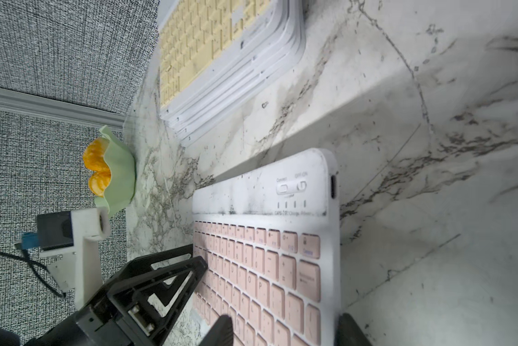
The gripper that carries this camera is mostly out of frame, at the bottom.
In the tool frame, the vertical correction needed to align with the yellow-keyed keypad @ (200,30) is 5 inches up.
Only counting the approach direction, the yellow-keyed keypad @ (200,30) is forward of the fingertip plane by 8 inches.
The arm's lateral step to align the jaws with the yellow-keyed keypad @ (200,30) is 3 inches left.
